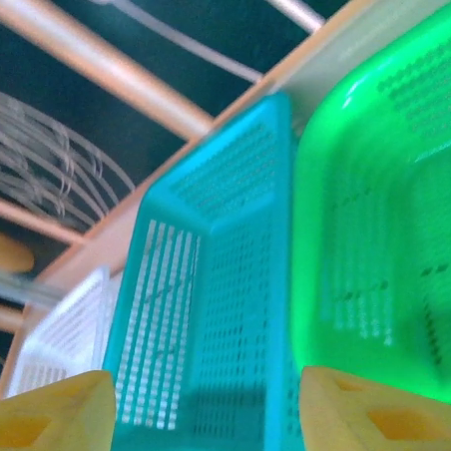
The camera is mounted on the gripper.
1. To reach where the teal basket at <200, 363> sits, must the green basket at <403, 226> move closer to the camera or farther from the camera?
Farther.
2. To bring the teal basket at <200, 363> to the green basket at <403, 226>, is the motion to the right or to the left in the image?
Right.
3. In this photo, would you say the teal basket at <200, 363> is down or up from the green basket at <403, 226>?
Down.
